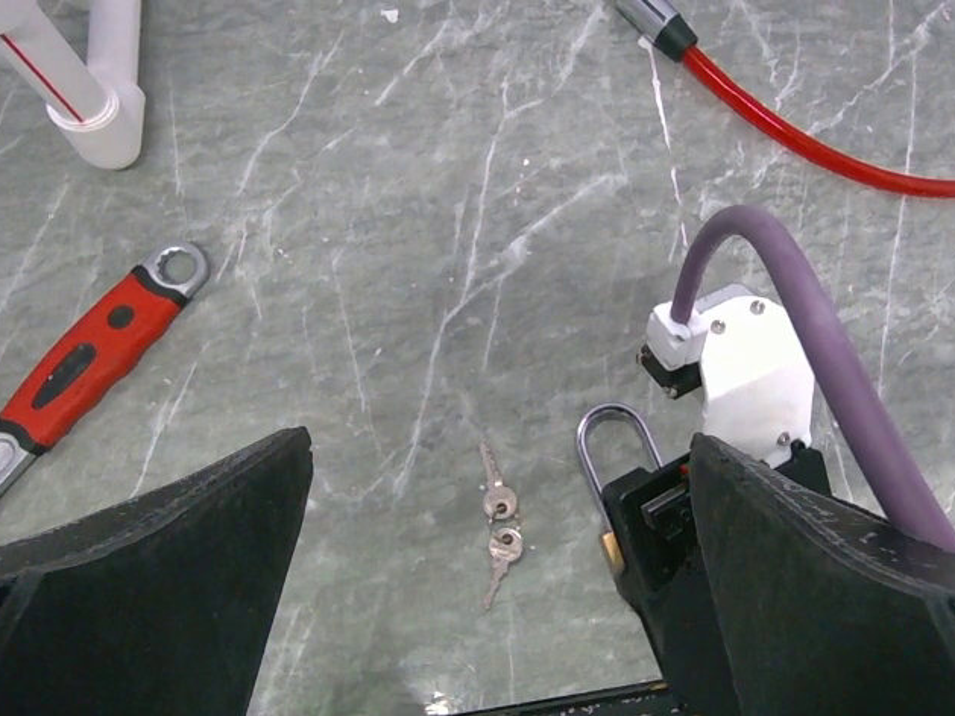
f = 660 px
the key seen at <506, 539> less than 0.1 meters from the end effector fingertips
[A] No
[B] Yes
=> A
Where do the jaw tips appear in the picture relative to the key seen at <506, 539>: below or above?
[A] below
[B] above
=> B
